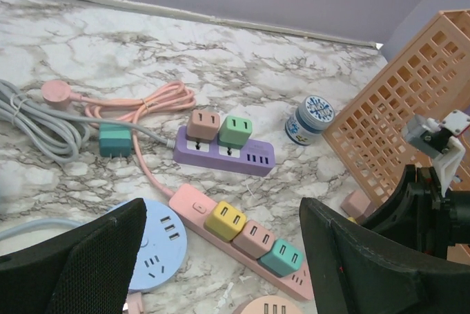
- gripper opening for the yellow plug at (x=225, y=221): 4cm.
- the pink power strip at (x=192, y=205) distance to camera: 40cm.
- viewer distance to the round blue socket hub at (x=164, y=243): 36cm.
